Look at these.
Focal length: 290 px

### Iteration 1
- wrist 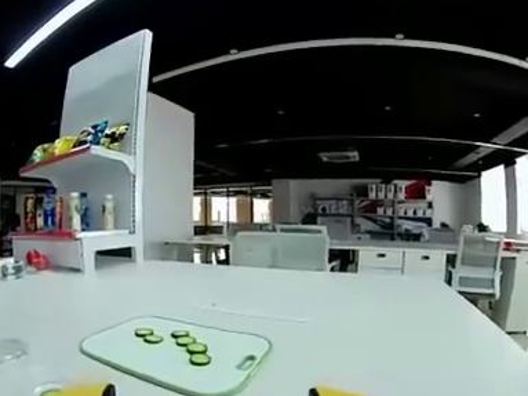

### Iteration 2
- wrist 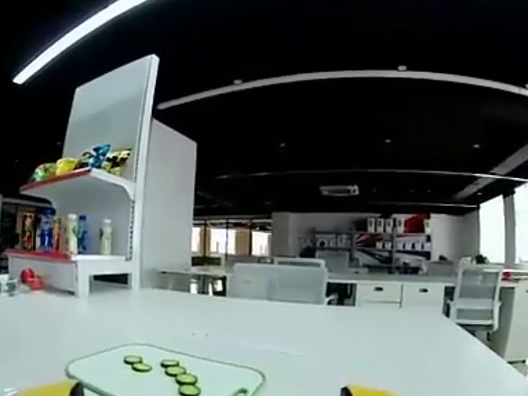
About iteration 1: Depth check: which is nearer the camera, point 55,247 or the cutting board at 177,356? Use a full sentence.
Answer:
In the comparison between point 55,247 and the cutting board at 177,356, the closer to the camera is the cutting board at 177,356.
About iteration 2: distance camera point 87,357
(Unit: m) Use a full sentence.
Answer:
The depth of point 87,357 is 0.37 m.
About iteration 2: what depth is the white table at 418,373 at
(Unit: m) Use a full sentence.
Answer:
From the lens, the white table at 418,373 is about 0.39 m away.
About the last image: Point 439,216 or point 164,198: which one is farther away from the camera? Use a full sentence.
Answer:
As for point 439,216 and point 164,198, the farther away is point 439,216.
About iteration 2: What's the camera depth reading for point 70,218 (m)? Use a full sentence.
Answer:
The distance between the lens and point 70,218 is 1.04 m.
